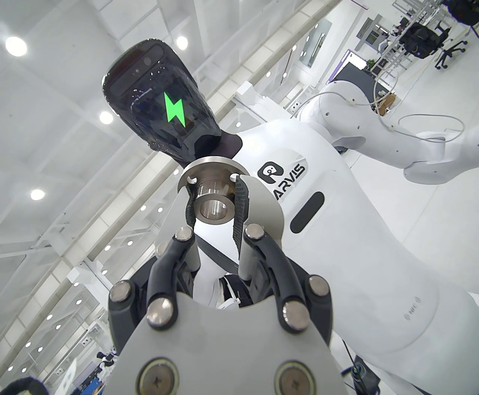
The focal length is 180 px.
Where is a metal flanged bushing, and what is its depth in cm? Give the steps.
Location: (208, 176)
Endpoints: (199, 220), (220, 156)
Apparent size = √((220 - 199)² + (220 - 156)²) = 67 px
True size ≈ 4.9 cm
Depth = focal length · true size / apparent size = 180 · 4.9 / 67 = 13.2 cm
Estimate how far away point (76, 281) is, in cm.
413.4
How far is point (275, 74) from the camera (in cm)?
573.8
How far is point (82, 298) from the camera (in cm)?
521.2
